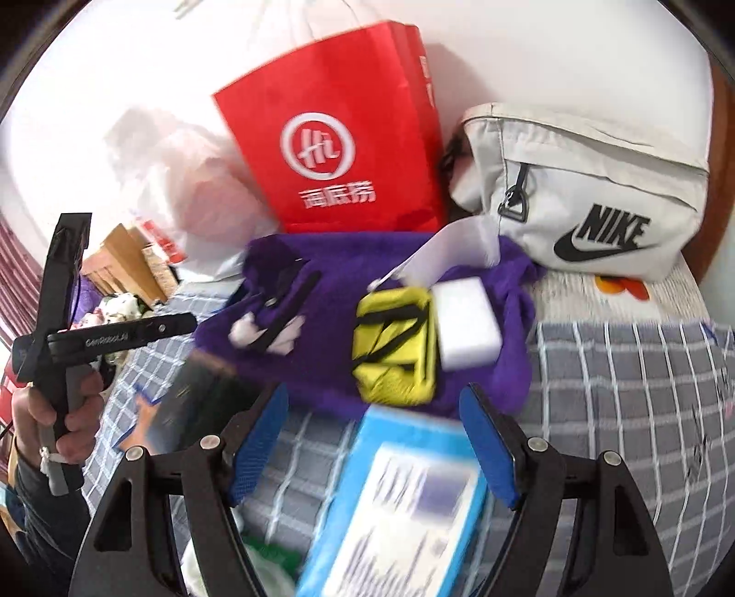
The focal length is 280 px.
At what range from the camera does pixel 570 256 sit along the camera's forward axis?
9.86 inches

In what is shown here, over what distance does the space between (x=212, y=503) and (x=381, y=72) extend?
30.1 cm

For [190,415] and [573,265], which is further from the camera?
[573,265]

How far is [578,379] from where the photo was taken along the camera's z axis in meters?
0.20

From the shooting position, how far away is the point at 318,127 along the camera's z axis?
0.811ft

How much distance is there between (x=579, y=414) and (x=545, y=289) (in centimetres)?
14.5

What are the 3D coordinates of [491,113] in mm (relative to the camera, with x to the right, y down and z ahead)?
(113, -192, 206)

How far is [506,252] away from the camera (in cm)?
26.9

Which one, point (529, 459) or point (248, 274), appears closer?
point (529, 459)

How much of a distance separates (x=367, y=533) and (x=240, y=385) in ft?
0.59

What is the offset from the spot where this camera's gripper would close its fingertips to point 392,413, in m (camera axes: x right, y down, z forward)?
(0.011, 0.029, 0.047)

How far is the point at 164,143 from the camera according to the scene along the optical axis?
0.24 m

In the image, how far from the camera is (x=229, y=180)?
0.36 m

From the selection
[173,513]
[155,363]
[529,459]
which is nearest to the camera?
[529,459]

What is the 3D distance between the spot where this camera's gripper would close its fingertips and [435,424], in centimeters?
6.0

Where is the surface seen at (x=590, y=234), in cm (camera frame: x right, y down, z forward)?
(22.4, -8.1, 22.1)

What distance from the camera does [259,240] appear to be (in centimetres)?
36.2

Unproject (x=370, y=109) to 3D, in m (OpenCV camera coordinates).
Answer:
(-0.003, -0.195, 0.221)

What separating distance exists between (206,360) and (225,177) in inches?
11.15

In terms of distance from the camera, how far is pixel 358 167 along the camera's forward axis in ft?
0.92

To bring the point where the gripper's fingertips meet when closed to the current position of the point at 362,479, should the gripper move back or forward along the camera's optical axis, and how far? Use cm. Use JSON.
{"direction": "forward", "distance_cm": 2.3}

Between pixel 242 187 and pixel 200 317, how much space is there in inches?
8.50

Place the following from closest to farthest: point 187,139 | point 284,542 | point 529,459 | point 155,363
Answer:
point 529,459 < point 284,542 < point 187,139 < point 155,363

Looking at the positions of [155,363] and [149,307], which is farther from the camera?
[149,307]

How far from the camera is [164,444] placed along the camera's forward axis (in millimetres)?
192

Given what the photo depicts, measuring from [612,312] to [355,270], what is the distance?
314 millimetres

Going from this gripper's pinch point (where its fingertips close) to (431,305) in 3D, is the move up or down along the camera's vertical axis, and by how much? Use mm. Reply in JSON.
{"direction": "up", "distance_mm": 43}
